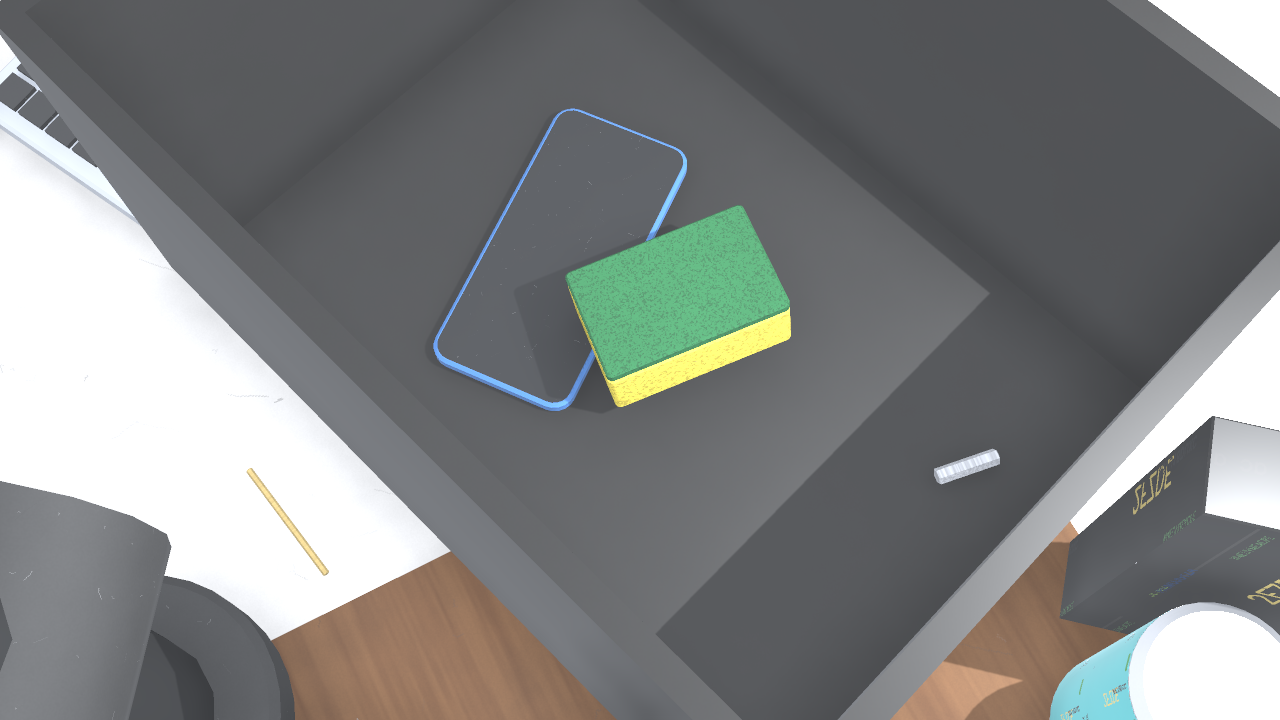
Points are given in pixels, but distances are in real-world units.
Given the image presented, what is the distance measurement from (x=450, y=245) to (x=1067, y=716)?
367 mm

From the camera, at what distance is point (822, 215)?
735 mm

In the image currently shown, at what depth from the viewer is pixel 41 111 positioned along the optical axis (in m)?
0.746

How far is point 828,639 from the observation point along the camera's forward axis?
25.88 inches

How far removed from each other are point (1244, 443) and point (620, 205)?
334 millimetres

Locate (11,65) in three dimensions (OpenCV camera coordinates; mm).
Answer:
(-331, -155, 760)

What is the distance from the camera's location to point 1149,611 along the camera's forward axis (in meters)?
0.616

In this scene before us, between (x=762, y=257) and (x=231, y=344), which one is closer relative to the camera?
(x=762, y=257)

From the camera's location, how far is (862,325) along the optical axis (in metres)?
0.713

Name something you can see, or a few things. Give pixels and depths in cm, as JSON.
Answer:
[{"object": "box", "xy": [1185, 535], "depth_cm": 51.5}, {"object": "phone", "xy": [547, 236], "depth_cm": 72.2}]

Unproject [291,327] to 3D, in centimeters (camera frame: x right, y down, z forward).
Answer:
(-12.0, -1.1, 49.8)

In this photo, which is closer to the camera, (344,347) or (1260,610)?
(344,347)

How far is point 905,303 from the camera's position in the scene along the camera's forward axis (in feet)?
2.352

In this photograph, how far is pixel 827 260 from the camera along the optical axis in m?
0.726

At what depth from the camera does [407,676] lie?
0.655 metres

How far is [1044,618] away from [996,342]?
136 mm

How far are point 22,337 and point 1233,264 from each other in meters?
0.564
